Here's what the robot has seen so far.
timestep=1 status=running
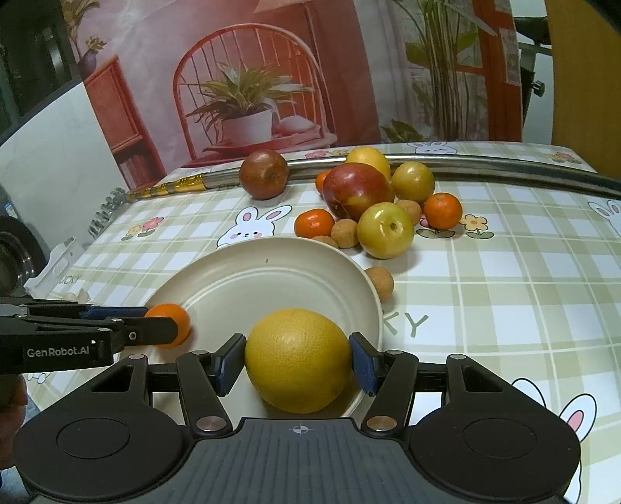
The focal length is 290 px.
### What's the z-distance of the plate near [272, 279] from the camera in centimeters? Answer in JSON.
{"result_cm": 25.0}

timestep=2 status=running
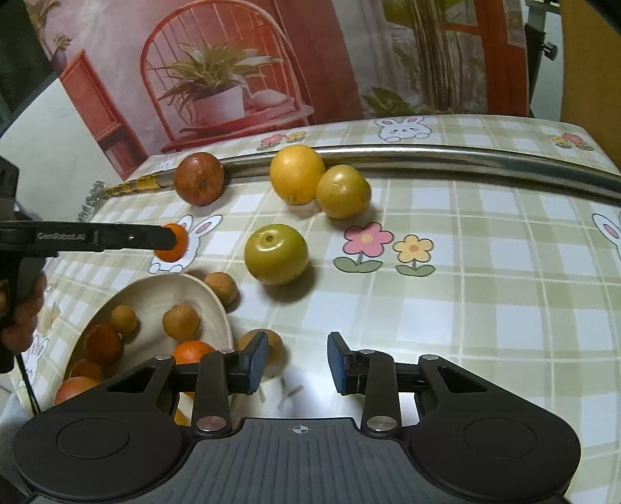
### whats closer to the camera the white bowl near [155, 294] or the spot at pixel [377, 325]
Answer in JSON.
{"result": "spot at pixel [377, 325]"}

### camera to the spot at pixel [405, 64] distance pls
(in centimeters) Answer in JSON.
{"result_cm": 45.0}

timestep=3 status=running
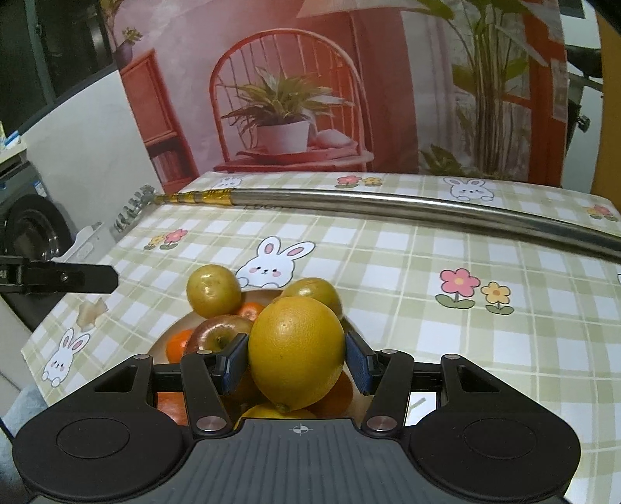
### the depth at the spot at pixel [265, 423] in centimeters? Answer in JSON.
{"result_cm": 6.1}

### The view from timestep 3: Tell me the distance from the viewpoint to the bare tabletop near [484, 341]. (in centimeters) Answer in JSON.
{"result_cm": 20.0}

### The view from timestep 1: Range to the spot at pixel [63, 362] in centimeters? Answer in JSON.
{"result_cm": 12.5}

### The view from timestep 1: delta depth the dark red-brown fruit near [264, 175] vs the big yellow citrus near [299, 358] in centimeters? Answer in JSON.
{"result_cm": 24.0}

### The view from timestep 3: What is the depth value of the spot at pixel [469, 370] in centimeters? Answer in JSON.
{"result_cm": 7.7}

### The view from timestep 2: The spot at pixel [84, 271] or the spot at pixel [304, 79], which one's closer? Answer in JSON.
{"result": "spot at pixel [84, 271]"}

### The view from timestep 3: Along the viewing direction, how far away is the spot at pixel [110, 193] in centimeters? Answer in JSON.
{"result_cm": 120.1}

